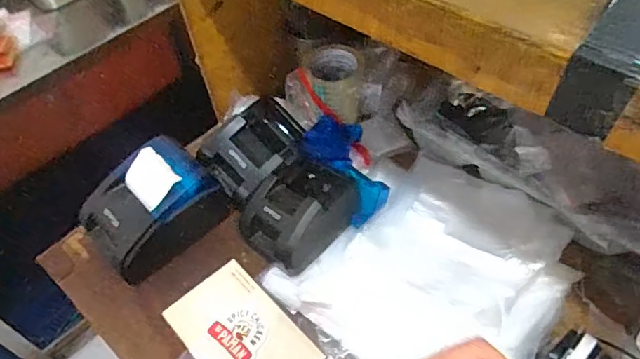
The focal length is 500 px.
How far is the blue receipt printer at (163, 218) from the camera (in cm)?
70.0
